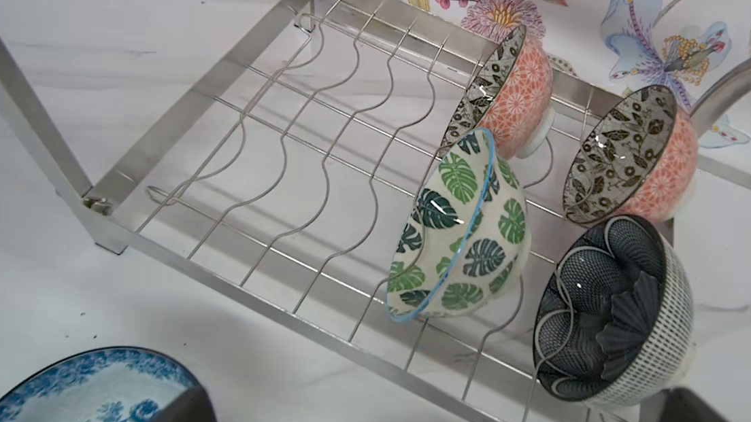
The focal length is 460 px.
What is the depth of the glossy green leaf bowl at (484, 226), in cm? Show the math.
Actual size ≈ 8.8 cm
Edge pixels: (432, 315), (503, 159)
Size in pixels = √((503 − 432)² + (315 − 159)²) = 171 px
Distance from the camera = focal length × actual size ÷ size in pixels = 460 × 8.8 ÷ 171 = 23.7 cm
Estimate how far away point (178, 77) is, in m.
0.420
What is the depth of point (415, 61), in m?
0.468
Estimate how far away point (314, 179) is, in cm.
38.7
